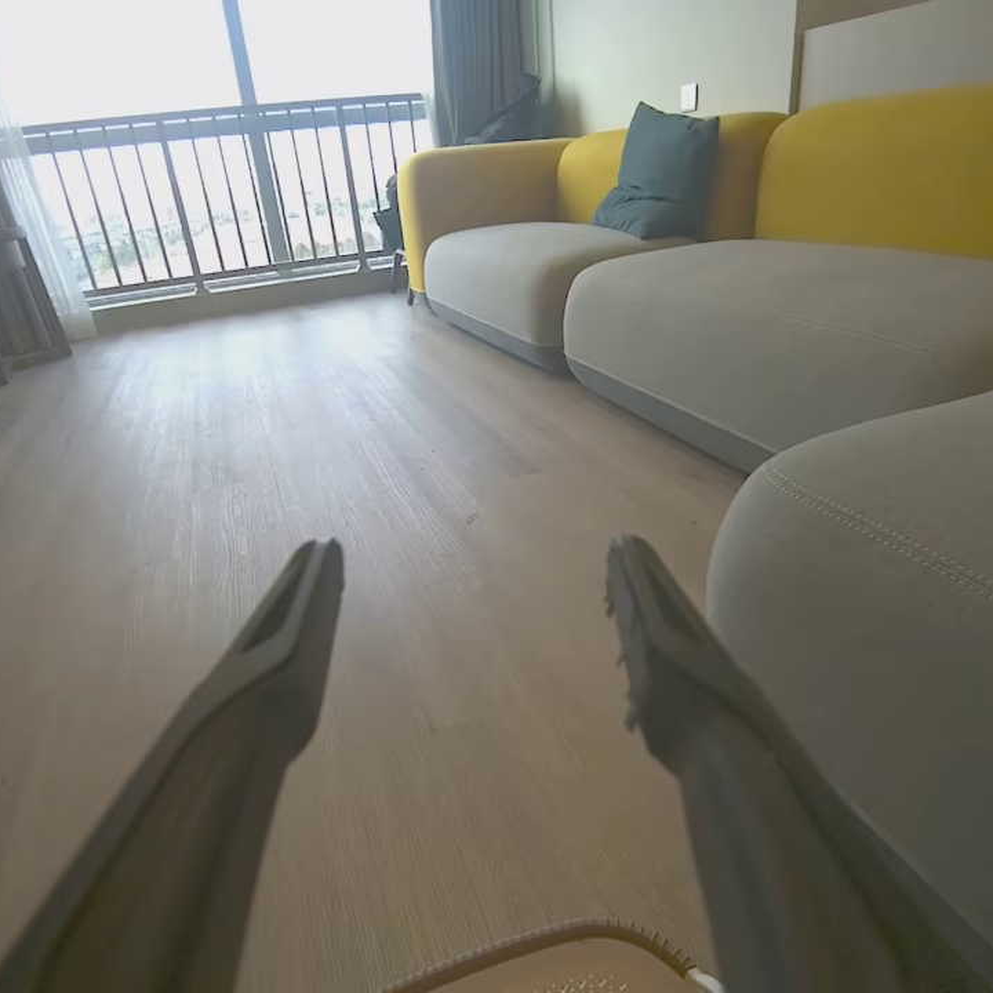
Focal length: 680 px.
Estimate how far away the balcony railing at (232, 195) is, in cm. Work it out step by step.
Actual size: about 74.9 cm
Endpoints: (225, 107), (240, 280)
Size in pixels = sqrt((240 - 225)^2 + (280 - 107)^2) = 174 px
Distance = focal length * actual size / size in pixels = 680 * 74.9 / 174 = 292.7 cm
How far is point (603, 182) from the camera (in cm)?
224.4
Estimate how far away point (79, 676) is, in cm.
92.2
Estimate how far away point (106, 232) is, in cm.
295.7
